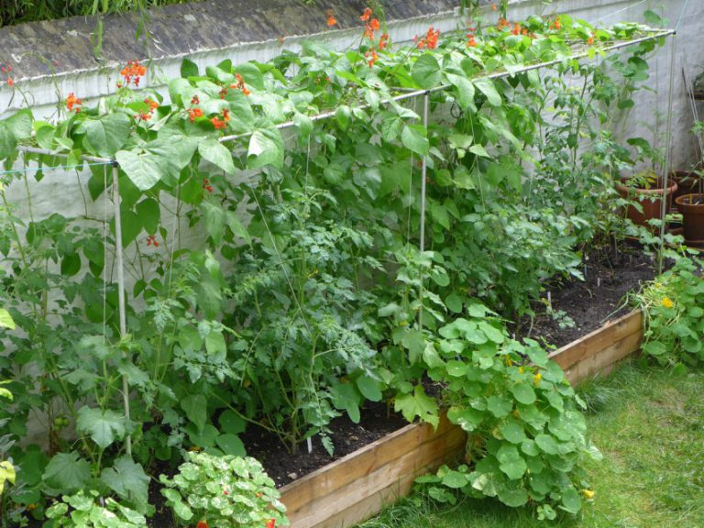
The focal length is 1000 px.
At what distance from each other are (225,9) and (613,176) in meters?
3.21

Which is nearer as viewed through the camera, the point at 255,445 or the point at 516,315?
the point at 255,445

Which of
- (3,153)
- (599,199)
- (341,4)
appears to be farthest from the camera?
(599,199)

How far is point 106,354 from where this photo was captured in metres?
3.07

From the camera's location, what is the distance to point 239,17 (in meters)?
4.32

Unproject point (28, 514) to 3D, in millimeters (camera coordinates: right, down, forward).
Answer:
(-1112, 863, 3438)

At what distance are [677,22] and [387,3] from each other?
2.66 metres

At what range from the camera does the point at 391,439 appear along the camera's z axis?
4047 millimetres

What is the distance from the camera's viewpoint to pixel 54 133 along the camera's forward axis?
306 cm

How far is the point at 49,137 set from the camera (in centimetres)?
304

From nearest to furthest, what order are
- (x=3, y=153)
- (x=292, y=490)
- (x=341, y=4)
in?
(x=3, y=153) < (x=292, y=490) < (x=341, y=4)

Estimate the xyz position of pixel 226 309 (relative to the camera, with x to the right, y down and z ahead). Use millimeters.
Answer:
(-521, 189, 4160)

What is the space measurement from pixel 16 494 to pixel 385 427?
1598mm

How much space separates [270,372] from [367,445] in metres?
0.51

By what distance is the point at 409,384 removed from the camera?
13.9 ft

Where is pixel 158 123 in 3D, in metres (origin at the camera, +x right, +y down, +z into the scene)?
(-0.61, -0.45, 3.16)

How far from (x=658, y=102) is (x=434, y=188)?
2.98m

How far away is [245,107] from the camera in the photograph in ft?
10.5

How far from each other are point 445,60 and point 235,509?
6.65ft

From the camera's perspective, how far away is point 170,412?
3.42 metres

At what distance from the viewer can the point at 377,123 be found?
424cm

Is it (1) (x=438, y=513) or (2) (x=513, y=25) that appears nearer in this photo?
(1) (x=438, y=513)
